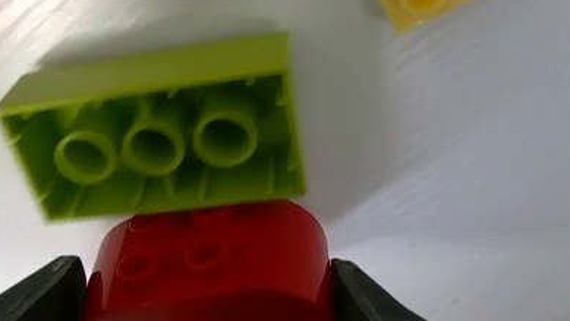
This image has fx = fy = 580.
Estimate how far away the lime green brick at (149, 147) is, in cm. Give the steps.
Actual size ≈ 3.6 cm
Endpoints: (138, 55), (158, 212)
Size in the image = sqrt((158 - 138)^2 + (212 - 55)^2) = 158 px
Depth = focal length * actual size / size in the image = 580 * 3.6 / 158 = 13.2 cm
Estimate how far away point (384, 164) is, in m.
0.15
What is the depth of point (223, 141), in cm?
12.7
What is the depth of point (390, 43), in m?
0.13
